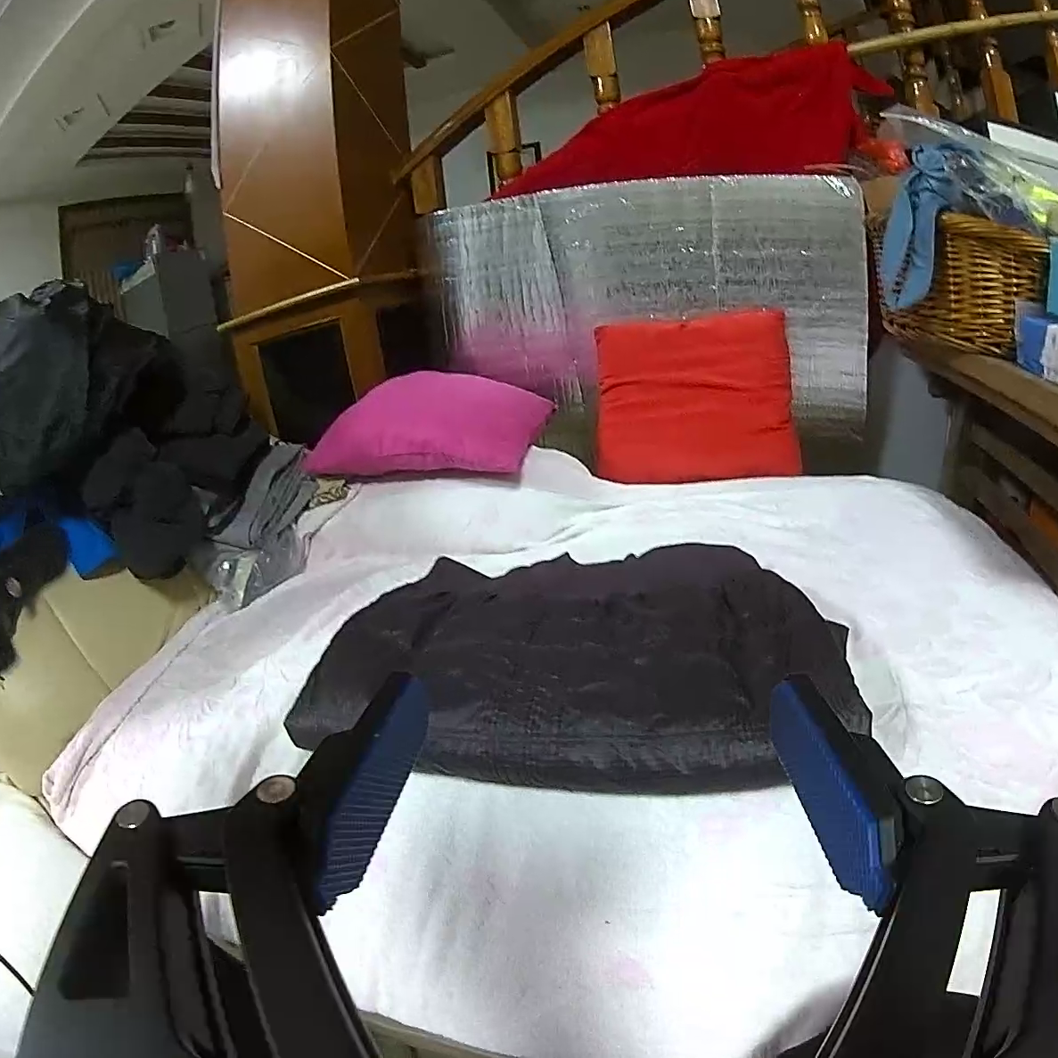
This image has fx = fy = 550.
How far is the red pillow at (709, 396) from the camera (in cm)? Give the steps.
Physical size ≈ 39.0 cm
Endpoints: (597, 404), (791, 391)
Size in pixels = √((791 - 597)² + (404 - 391)²) = 194 px
Depth = focal length · physical size / size in pixels = 550 · 39.0 / 194 = 110.6 cm
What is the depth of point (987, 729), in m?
0.376
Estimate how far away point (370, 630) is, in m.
0.559
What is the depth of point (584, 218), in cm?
103.8
